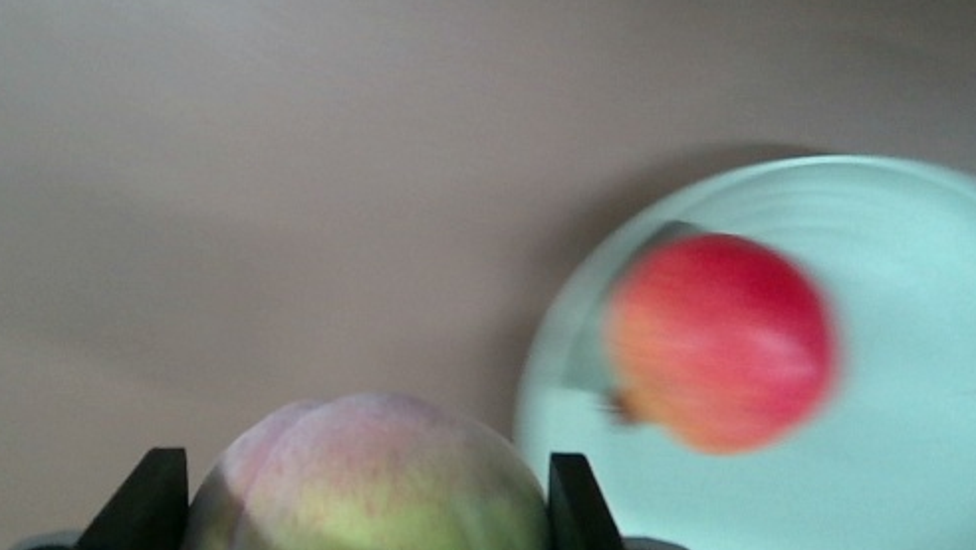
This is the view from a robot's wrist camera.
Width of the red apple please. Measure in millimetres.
80 millimetres
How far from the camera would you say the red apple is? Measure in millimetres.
259 millimetres
